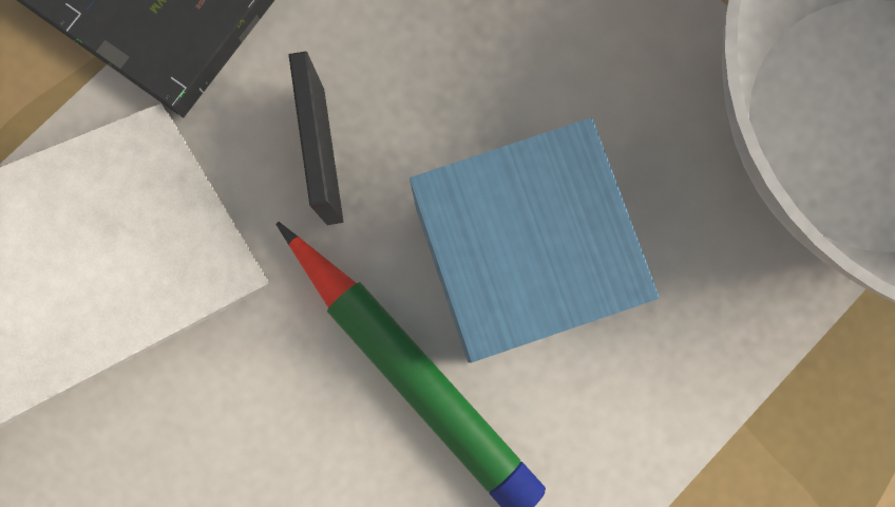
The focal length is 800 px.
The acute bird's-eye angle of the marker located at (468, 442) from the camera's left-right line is 48 degrees.
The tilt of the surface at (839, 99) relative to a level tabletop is 0 degrees.
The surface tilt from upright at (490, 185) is 90 degrees.
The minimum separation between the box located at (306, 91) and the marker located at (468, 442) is 10 mm.
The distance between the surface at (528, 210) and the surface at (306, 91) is 87 mm.
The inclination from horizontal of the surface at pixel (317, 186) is 0 degrees.
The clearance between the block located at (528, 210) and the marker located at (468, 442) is 9 mm.
